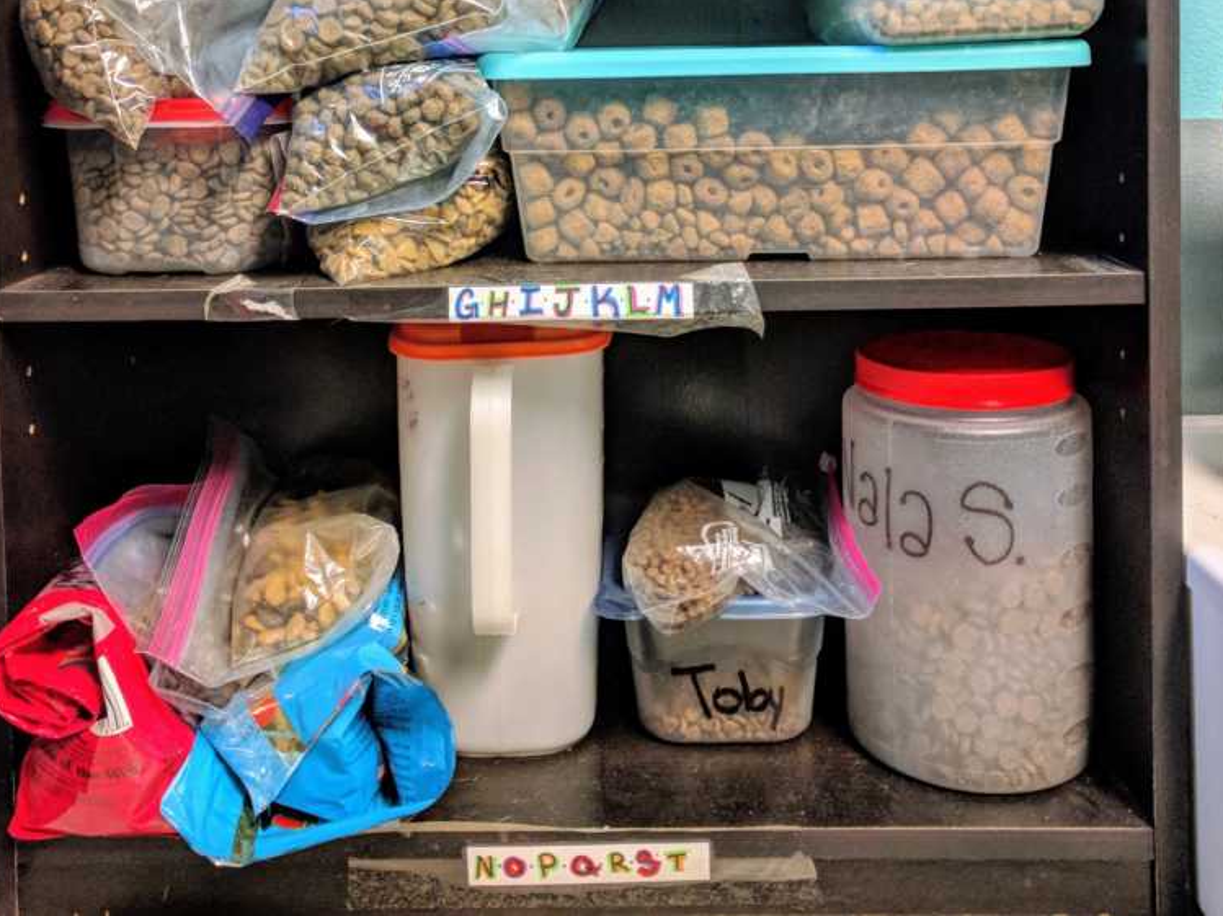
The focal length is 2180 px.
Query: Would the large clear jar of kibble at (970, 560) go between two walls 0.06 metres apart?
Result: No.
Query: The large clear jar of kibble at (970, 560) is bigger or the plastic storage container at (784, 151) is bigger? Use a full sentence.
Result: Going by longest dimension, the larger of the large clear jar of kibble at (970, 560) and the plastic storage container at (784, 151) is the plastic storage container.
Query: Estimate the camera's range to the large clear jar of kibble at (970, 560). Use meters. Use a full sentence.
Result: Relative to the camera, the large clear jar of kibble at (970, 560) sits at a depth of 1.27 metres.
